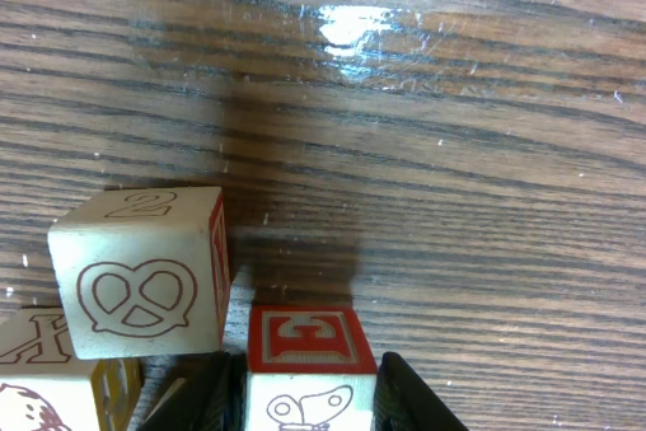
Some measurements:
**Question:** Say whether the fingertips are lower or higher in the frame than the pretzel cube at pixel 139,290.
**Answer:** lower

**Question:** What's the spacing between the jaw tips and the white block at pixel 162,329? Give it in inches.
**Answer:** 1.2 in

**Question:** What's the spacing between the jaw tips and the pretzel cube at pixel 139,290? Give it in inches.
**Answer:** 1.6 in

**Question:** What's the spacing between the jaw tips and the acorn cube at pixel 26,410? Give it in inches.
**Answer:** 2.3 in

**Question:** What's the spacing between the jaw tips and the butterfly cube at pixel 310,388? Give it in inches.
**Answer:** 0.4 in

